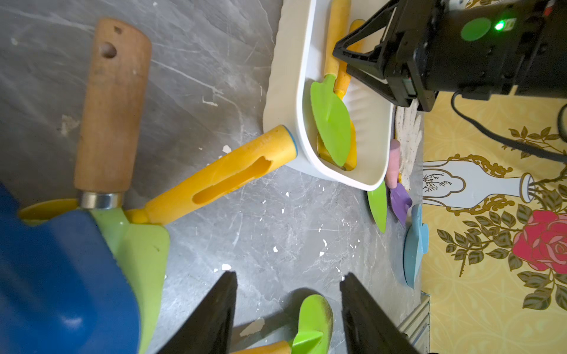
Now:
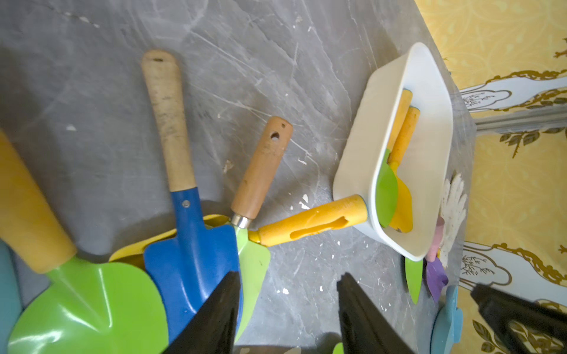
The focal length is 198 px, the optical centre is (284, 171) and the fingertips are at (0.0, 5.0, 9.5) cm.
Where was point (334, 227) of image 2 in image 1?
[259, 174]
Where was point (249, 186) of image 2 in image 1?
[88, 144]
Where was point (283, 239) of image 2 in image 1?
[187, 207]
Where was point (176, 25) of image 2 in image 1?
out of view
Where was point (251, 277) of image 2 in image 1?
[148, 270]
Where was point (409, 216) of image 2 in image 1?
[359, 145]
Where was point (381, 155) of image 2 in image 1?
[303, 70]
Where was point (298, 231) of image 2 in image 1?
[204, 191]
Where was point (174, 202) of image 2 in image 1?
out of view
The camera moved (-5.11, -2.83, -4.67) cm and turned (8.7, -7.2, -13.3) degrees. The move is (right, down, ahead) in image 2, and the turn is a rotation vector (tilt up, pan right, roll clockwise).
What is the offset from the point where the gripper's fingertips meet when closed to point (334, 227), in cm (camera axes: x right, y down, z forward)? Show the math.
In image 1: (259, 174)
Lens distortion: small
With the camera's turn undone = (259, 174) rotated by (-8.7, 7.2, 13.3) degrees = (280, 201)
Shift in x = 280 - 334 = -54 px
Pixels from centre = 280 - 284 = -4 px
Depth = (focal length × move right - pixels from centre × move ahead) / shift = (198 × (-5.11) - (-4) × (-4.67)) / (-54) = (-1011.78 - 18.68) / (-54) = -1030.46 / (-54) = 19.1 cm
Right of the camera ≈ 4.9 cm
Down from the camera ≈ 5.0 cm
Offset = (right, down, depth) - fingertips = (4.9, 5.0, 19.1) - (0.0, 5.0, 9.5) = (4.9, 0.0, 9.6) cm
Between the fingers? no
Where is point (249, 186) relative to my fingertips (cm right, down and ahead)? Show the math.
In image 1: (88, 144)
Lens distortion: small
With the camera's turn undone = (88, 144) rotated by (-8.7, 7.2, 13.3) degrees = (142, 139)
Shift in x = 142 - 249 = -107 px
Pixels from centre = 142 - 284 = -142 px
Depth = (focal length × move right - pixels from centre × move ahead) / shift = (198 × (-5.11) - (-142) × (-4.67)) / (-107) = (-1011.78 - 663.14) / (-107) = -1674.92 / (-107) = 15.7 cm
Right of the camera = (x - centre x) × depth / focal length = (249 - 284) × 15.7 / 198 = -2.8 cm
Down from the camera = (y - centre y) × depth / focal length = (186 - 171) × 15.7 / 198 = 1.2 cm
Offset = (right, down, depth) - fingertips = (-2.8, 1.2, 15.7) - (0.0, 5.0, 9.5) = (-2.8, -3.8, 6.2) cm
Between the fingers? no
